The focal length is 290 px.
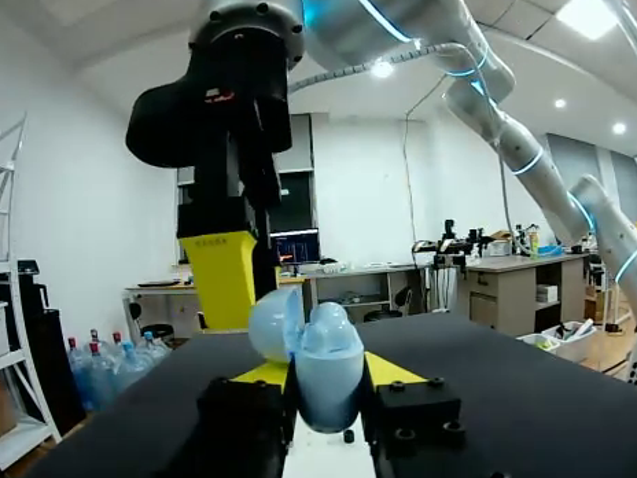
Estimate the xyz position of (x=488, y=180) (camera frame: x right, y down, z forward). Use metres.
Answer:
(1.894, -0.668, 2.801)

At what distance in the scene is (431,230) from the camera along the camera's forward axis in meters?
2.88

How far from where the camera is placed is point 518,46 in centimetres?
150.1

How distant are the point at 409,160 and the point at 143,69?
9.003ft

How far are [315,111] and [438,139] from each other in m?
1.39

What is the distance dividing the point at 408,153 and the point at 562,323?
2.30 m

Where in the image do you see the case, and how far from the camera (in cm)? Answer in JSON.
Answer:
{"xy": [323, 359], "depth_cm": 8.2}

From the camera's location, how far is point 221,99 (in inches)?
5.28

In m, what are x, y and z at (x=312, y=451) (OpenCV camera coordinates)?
(-0.008, 0.200, 0.220)

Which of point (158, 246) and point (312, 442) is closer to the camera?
point (312, 442)

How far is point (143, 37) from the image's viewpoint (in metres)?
1.38

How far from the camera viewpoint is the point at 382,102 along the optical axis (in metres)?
2.74

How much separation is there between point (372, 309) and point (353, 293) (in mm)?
260

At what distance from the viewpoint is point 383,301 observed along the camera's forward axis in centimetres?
253.2

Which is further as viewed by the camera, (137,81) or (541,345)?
(137,81)

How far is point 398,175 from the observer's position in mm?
2946

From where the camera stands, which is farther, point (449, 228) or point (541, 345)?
point (449, 228)

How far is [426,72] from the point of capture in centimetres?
215.3
